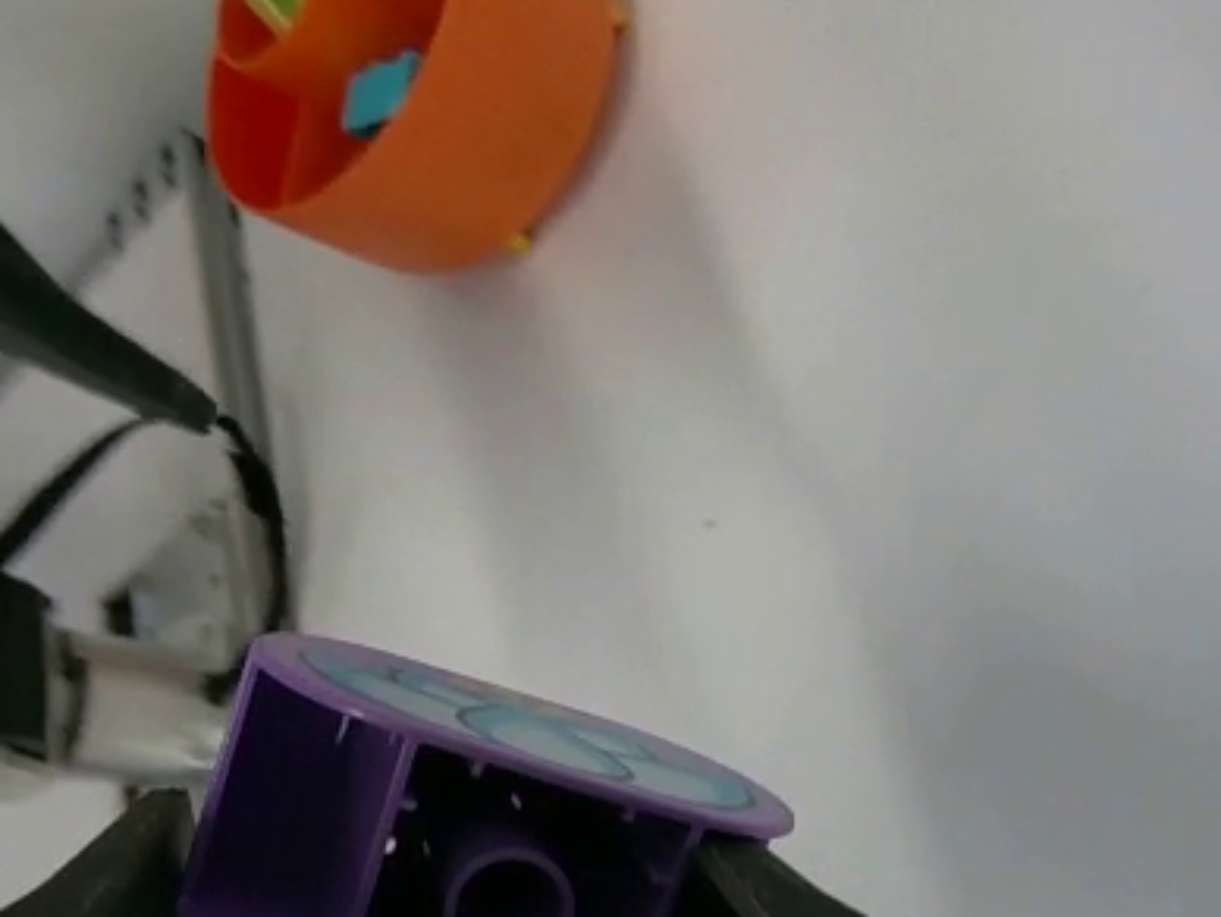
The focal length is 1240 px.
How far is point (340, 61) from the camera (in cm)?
41.7
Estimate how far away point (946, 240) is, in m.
0.355
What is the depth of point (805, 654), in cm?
36.9
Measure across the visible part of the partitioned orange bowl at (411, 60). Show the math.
Physical size ≈ 13.8 cm
Opposite edges: (220, 32), (605, 89)
Size in pixels = sqrt((605 - 220)^2 + (89 - 32)^2) = 389 px
